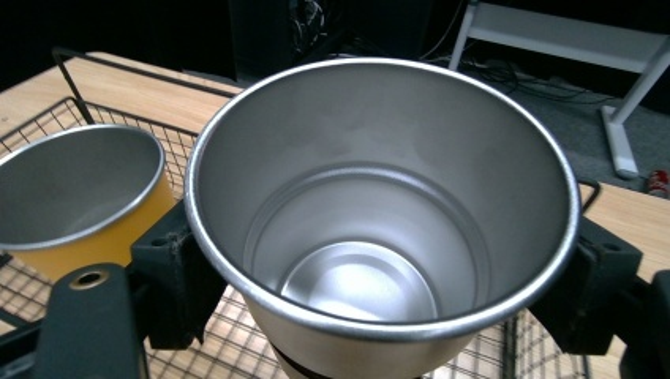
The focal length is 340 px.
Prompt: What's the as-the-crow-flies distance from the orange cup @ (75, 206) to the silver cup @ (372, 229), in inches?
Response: About 7.5 in

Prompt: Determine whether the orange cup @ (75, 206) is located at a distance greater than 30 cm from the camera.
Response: No

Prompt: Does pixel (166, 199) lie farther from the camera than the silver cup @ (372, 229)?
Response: Yes

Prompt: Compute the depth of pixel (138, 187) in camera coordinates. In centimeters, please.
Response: About 21.8 cm

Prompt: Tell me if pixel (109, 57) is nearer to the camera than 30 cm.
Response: No

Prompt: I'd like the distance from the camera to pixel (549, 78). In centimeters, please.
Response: About 181.6 cm

